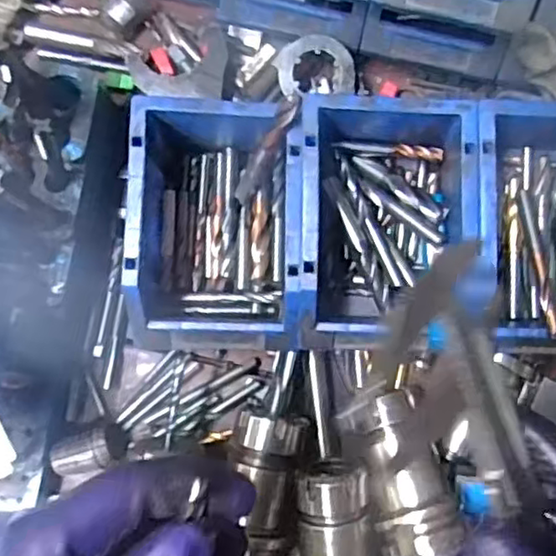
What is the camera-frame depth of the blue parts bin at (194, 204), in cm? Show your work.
Edge pixels: (208, 99), (208, 348)
True span across the view: about 16.4 cm
Span in pixels = 348 - 99 = 249 px
Focal length: about 650 px
Depth = focal length * true span / span in pixels = 650 * 16.4 / 249 = 42.8 cm
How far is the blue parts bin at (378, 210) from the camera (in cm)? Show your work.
Edge pixels: (368, 97), (368, 345)
True span across the view: about 15.9 cm
Span in pixels = 345 - 97 = 248 px
Depth = focal length * true span / span in pixels = 650 * 15.9 / 248 = 41.7 cm
